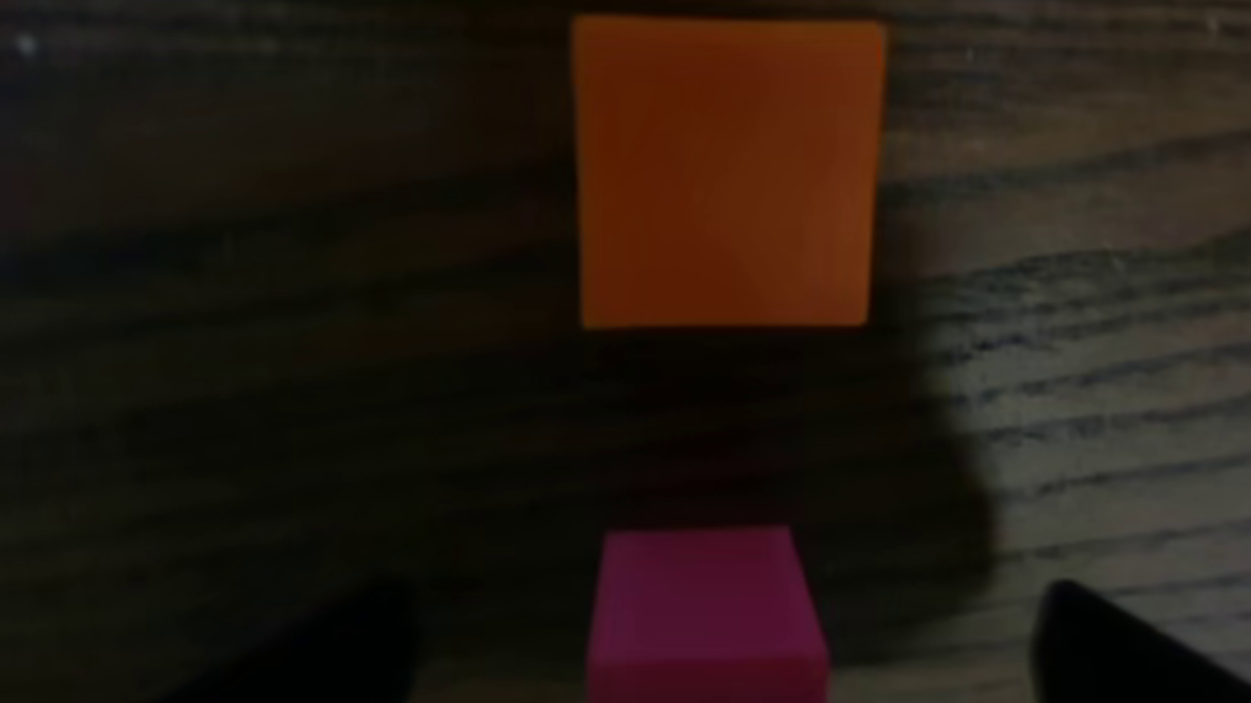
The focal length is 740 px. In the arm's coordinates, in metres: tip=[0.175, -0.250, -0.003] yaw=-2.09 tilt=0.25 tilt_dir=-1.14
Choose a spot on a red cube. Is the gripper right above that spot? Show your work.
Red cube: at (708, 649)
Going straight down, the gripper lands at: (715, 624)
Gap right in the picture ≈ -0.002 m
Gap up in the picture ≈ 0.010 m, ignoring height (the point only appears below the landing spot because of the viewpoint)
Picture right, in the arm's axes = (cos(yaw), sin(yaw)) = (cos(-2.09), sin(-2.09)) = (-0.496, -0.868)
Picture up, in the arm's axes = (-sin(yaw), cos(yaw)) = (0.868, -0.496)
Move = gap right * picture right + gap up * picture up = -0.002 * (-0.496, -0.868) + 0.010 * (0.868, -0.496) = (0.010, -0.003) m
New position = tip + move = (0.175, -0.250) + (0.010, -0.003) = (0.185, -0.253) m
Length of the move = sqrt(0.010^2 + (-0.003)^2) = 0.010 m
Lined up (within 0.02 m)? 0.010 < 0.02, so yes
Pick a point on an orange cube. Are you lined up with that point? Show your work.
Orange cube: at (727, 106)
Going straight down, the gripper lands at: (715, 624)
Gap right in the picture ≈ 0.000 m
Gap up in the picture ≈ 0.064 m
Picture right, in the arm's axes = (cos(yaw), sin(yaw)) = (cos(-2.09), sin(-2.09)) = (-0.496, -0.868)
Picture up, in the arm's axes = (-sin(yaw), cos(yaw)) = (0.868, -0.496)
Move = gap right * picture right + gap up * picture up = 0.000 * (-0.496, -0.868) + 0.064 * (0.868, -0.496) = (0.056, -0.032) m
New position = tip + move = (0.175, -0.250) + (0.056, -0.032) = (0.231, -0.282) m
Length of the move = sqrt(0.056^2 + (-0.032)^2) = 0.064 m
Lined up (within 0.02 m)? 0.064 >= 0.02, so no
